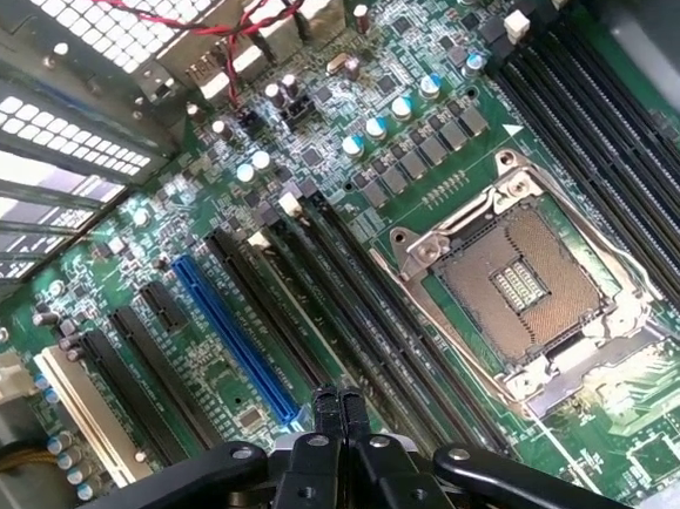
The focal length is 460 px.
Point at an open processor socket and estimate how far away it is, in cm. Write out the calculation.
Location: (516, 287)
Endpoints: (461, 208), (599, 370)
Size in the image = sqrt((599 - 461)^2 + (370 - 208)^2) = 213 px
True size ≈ 8.5 cm
Depth = focal length * true size / size in the image = 460 * 8.5 / 213 = 18.4 cm
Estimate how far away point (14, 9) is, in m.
0.129
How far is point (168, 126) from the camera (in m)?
0.222
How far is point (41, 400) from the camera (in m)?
0.237
